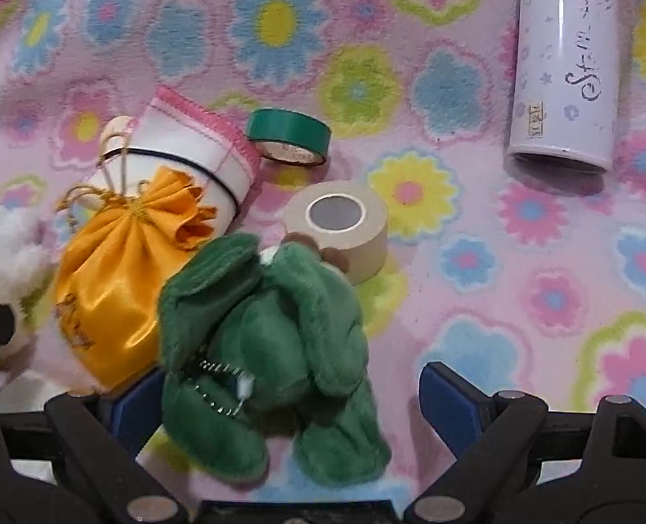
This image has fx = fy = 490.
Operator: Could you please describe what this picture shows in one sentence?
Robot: A gripper is positioned over a flowery pink blanket holding a green plush toy, an orange satin pouch, two rolls of tape and a pale cylindrical container.
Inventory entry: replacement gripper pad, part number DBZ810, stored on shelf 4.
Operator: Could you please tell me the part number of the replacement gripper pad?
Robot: The part number of the replacement gripper pad is DBZ810.
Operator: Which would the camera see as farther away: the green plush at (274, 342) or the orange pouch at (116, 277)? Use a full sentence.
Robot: In terms of distance to the camera, between the green plush at (274, 342) and the orange pouch at (116, 277) the larger belongs to the orange pouch.
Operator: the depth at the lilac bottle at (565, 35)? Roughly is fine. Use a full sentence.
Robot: The image puts the lilac bottle at (565, 35) at a depth of 0.22 meters.
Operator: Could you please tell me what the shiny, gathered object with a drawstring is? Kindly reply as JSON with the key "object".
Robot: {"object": "drawstring pouch"}
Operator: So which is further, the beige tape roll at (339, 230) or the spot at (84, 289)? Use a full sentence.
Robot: Of the pair the beige tape roll at (339, 230) and the spot at (84, 289), the one farther out is the beige tape roll at (339, 230).
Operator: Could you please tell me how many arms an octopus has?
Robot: An octopus has eight arms.
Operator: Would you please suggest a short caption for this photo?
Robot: Gripper above assorted soft items
